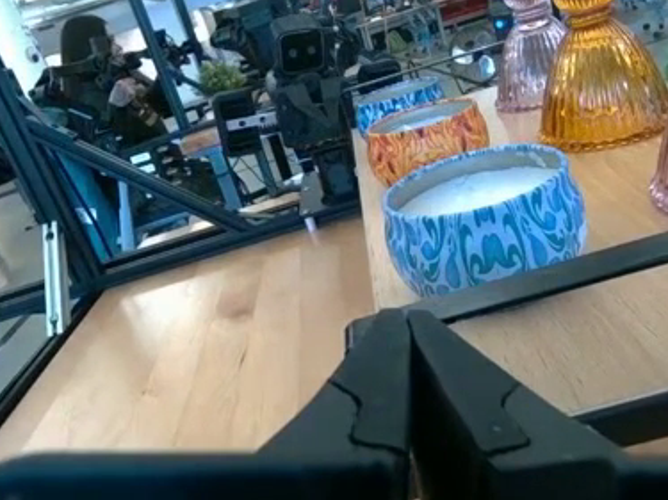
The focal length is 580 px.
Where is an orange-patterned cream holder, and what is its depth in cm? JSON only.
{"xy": [423, 134], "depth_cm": 27.1}
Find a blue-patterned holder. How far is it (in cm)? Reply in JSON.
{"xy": [458, 250], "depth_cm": 15.9}
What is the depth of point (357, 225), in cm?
71.7
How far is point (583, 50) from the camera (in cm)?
28.2
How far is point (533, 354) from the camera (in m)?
0.151
